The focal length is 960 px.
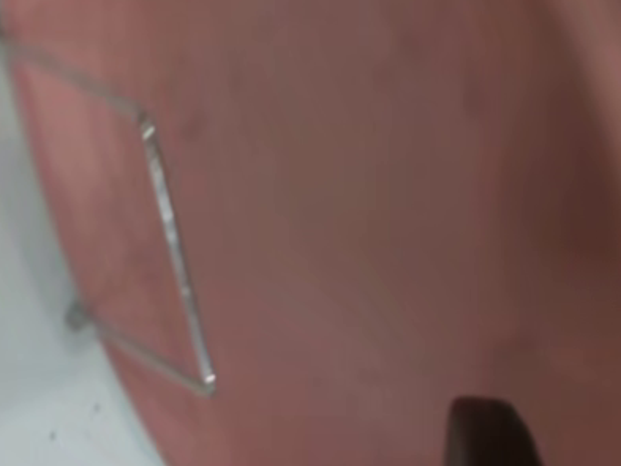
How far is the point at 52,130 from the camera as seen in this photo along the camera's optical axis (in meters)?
0.261

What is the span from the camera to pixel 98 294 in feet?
0.917

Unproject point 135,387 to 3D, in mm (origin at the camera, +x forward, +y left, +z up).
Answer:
(290, 53, -47)

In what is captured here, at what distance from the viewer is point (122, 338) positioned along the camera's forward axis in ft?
0.928

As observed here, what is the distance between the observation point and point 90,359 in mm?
291

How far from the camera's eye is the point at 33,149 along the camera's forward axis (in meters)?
0.268

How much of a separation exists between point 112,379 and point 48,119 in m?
0.086

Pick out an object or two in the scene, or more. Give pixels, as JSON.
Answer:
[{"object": "plate", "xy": [384, 158]}]

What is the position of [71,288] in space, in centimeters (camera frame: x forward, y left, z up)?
(28.4, 7.1, -1.7)

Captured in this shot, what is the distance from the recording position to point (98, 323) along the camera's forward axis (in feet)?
0.941

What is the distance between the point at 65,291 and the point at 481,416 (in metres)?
0.189

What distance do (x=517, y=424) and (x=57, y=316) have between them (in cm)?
19.6

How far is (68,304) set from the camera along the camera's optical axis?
28.4cm

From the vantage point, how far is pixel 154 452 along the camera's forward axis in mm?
308
